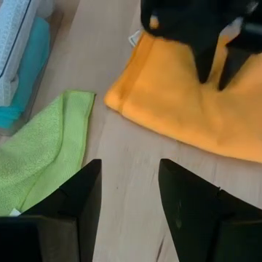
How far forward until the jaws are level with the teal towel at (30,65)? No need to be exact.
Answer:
Approximately 23 cm
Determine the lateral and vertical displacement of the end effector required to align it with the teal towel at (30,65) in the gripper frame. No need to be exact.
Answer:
Left 11 cm, then up 3 cm
